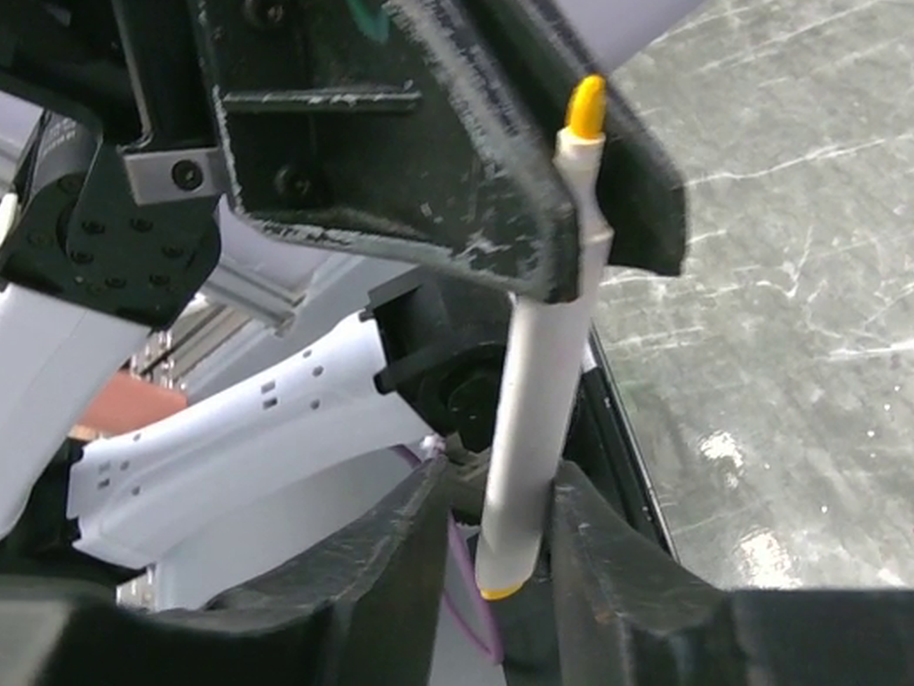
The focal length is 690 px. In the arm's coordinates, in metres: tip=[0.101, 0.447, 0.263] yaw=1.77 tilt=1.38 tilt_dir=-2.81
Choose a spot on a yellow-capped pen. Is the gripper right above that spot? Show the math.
Yellow-capped pen: pixel (549, 333)
Spot straight below the gripper: (812, 615)
Error right in the image ~ 0.039 m (measured in the arm's xy plane; from this camera angle, the point appears left of the landing spot)
Error up in the image ~ 0.002 m
Image right, in the arm's axes = (cos(yaw), sin(yaw)) = (cos(1.77), sin(1.77)) = (-0.198, 0.980)
Image up, in the arm's axes = (-sin(yaw), cos(yaw)) = (-0.980, -0.198)
Move = error right * image right + error up * image up = 0.039 * (-0.198, 0.980) + 0.002 * (-0.980, -0.198) = (-0.010, 0.038) m
Target = tip + move = (0.101, 0.447) + (-0.010, 0.038) = (0.091, 0.485) m
Distance to move = sqrt((-0.010)**2 + 0.038**2) = 0.039 m
Lined up (within 0.02 m)? 0.039 >= 0.02, so no
